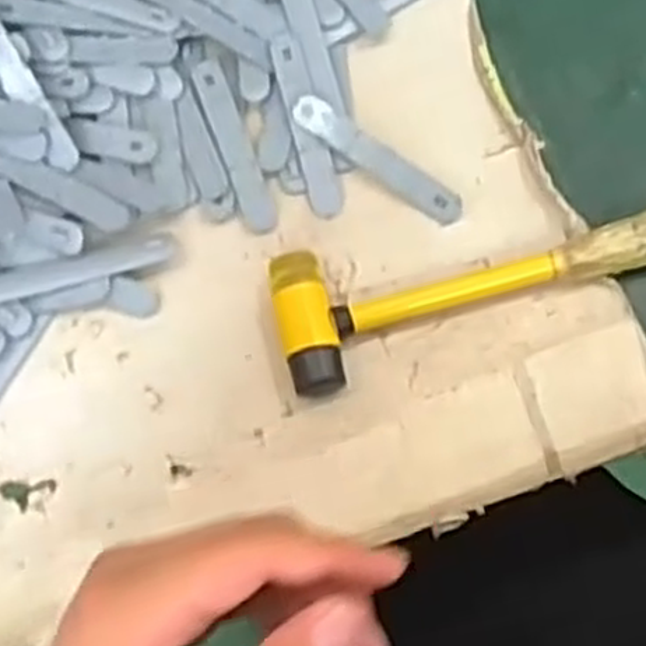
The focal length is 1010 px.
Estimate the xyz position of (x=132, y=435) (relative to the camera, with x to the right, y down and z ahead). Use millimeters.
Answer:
(-85, 50, 452)

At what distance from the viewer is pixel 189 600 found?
0.290 meters

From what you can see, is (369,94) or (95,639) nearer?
(95,639)

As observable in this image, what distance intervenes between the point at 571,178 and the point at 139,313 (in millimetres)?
214

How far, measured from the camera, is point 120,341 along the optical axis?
470 mm

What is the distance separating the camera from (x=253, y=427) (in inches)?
17.71

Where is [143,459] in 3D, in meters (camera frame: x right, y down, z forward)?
(-0.079, 0.060, 0.448)

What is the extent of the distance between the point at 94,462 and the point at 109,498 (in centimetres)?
1.8

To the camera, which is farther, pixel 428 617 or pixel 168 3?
pixel 428 617

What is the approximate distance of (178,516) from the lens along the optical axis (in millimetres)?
438

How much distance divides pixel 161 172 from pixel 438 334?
0.154m

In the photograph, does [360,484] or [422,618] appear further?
[422,618]

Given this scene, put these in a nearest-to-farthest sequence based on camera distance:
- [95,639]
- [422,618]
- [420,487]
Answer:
[95,639], [420,487], [422,618]

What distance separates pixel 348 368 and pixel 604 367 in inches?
4.52

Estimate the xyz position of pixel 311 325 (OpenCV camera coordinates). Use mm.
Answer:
(-5, 1, 441)

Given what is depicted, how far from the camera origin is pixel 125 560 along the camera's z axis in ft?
1.033

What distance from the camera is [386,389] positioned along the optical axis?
44.9 cm

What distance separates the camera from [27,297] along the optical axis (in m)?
0.469

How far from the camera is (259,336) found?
0.467 meters

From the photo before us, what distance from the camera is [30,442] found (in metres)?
0.456

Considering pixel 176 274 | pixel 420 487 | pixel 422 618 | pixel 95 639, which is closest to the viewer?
pixel 95 639

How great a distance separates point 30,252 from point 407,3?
0.744ft

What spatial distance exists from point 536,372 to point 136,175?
21.0 cm
